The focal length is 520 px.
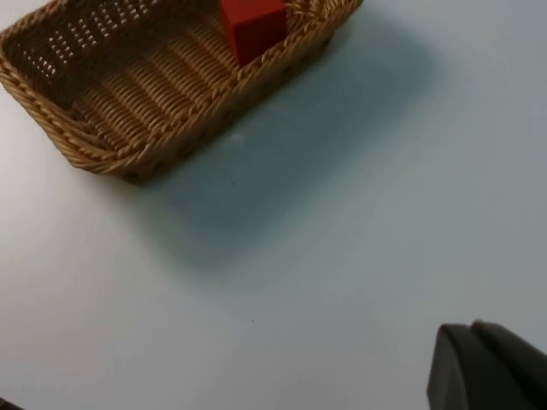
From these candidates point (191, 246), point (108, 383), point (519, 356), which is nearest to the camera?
point (519, 356)

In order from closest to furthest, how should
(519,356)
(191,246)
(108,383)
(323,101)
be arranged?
(519,356) → (108,383) → (191,246) → (323,101)

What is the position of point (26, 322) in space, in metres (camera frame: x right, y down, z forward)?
(-0.182, 0.076, 0.389)

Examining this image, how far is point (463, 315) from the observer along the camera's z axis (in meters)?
0.37

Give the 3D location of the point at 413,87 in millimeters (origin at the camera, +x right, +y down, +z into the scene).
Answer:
(128, -121, 477)

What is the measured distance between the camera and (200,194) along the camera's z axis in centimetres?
43.4

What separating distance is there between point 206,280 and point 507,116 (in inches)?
11.58

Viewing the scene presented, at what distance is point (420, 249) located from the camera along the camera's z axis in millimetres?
400

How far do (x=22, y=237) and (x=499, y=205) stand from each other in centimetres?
38.2

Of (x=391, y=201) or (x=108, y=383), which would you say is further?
(x=391, y=201)

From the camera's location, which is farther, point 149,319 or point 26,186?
point 26,186

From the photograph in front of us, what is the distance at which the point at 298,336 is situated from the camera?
37.3cm

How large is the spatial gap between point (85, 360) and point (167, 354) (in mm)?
59

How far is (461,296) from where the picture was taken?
14.99 inches

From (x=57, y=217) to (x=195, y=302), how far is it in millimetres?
141

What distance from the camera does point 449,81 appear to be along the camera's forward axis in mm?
478

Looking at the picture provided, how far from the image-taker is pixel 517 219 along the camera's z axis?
408 mm

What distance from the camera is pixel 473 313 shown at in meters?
0.38

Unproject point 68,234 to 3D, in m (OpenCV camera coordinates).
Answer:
(-0.164, 0.012, 0.423)

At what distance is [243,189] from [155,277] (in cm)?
10.1

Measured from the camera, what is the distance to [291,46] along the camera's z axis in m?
0.43

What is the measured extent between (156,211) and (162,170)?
3.7cm

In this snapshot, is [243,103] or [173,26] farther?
[173,26]
